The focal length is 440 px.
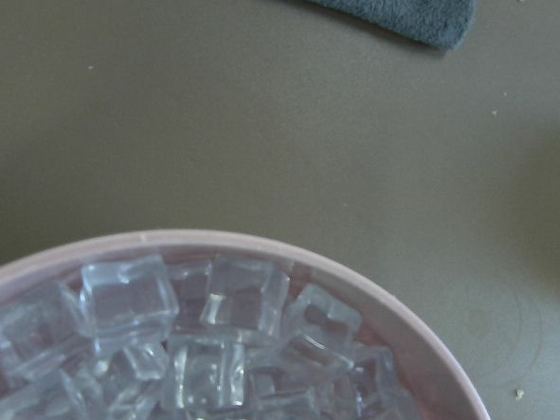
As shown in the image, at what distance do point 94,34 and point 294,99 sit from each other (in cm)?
9.7

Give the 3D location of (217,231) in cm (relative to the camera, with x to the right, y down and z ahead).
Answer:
(-3.0, 1.0, 20.7)

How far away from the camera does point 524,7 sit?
0.820ft

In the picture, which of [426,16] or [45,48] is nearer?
[45,48]

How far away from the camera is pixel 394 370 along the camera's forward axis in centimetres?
15.8

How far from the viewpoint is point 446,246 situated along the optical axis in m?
0.24

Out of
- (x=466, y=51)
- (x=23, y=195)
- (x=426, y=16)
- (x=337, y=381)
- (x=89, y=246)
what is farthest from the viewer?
(x=466, y=51)

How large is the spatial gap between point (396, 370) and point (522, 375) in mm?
137

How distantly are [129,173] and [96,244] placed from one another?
88 mm

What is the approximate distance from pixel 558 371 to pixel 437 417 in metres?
0.15

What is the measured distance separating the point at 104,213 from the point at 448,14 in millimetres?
194

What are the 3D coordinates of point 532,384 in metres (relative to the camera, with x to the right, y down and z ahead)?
(0.145, 0.100, 0.253)

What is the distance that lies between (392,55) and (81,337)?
19.6 centimetres

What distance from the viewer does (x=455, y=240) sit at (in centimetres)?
24.1

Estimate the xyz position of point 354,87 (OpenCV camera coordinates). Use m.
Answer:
(0.039, -0.063, 0.225)

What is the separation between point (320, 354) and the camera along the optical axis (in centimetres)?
15.0

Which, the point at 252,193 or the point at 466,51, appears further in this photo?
the point at 466,51

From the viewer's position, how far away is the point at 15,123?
18.8cm

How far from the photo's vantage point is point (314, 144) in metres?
0.22

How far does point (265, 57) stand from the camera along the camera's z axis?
21.4 cm

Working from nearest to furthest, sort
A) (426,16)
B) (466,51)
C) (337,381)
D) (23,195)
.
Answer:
(337,381), (23,195), (426,16), (466,51)

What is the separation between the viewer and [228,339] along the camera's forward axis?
141mm
